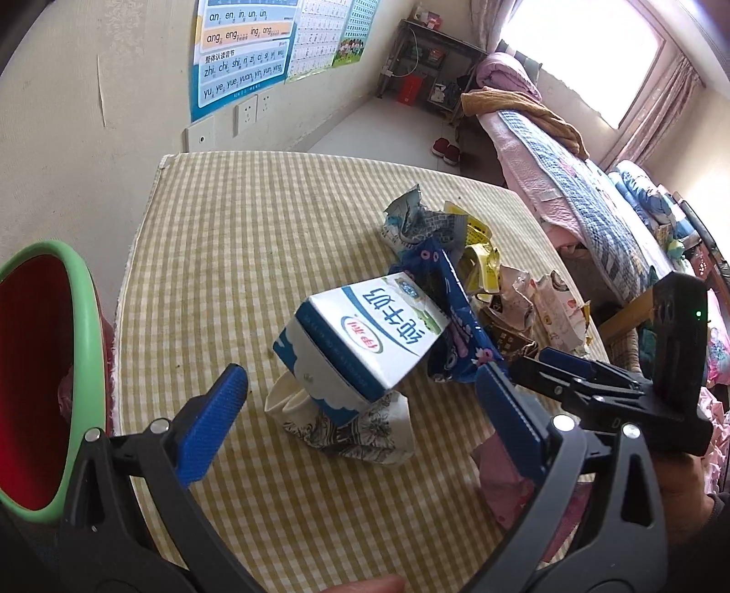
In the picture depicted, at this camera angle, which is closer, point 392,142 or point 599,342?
point 599,342

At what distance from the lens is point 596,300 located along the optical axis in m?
0.49

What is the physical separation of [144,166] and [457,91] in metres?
2.34

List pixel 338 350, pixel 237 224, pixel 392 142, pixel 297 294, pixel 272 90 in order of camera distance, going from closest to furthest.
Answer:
1. pixel 338 350
2. pixel 297 294
3. pixel 237 224
4. pixel 272 90
5. pixel 392 142

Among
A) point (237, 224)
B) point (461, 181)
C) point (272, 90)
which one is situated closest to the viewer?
point (237, 224)

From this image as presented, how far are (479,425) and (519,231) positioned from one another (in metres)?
0.29

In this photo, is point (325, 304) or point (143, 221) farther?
point (143, 221)

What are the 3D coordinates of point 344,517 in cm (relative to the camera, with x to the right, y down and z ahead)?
(-1.1, 14.0, 12.7)

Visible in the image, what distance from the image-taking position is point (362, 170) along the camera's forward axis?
0.33 m

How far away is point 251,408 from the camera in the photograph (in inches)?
5.96

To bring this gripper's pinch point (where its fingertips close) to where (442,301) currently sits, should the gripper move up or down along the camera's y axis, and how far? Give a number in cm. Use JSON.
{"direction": "up", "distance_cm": 2.4}

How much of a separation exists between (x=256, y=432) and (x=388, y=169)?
32.6 cm

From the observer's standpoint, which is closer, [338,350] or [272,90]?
[338,350]

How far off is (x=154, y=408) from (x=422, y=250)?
22.3 cm

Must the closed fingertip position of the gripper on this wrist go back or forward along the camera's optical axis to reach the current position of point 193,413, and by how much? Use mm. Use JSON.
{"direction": "back", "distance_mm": 59}

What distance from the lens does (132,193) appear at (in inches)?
13.64

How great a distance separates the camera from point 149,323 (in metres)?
0.16

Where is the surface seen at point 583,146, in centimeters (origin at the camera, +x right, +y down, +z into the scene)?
(121.1, -76.9, 103.8)

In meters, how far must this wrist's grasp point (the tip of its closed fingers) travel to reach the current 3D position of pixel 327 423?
0.04

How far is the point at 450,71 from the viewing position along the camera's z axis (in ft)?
5.95

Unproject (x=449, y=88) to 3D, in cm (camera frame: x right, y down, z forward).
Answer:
(71.8, -164.2, 182.6)

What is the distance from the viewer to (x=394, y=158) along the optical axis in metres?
1.31

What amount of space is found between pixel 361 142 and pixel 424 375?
4.554 feet

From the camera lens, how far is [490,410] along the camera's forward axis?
9.1cm

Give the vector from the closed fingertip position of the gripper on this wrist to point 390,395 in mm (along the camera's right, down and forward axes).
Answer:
(15, 25, 15)

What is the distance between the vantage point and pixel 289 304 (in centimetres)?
20.0

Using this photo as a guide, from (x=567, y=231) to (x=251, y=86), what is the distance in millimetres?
767
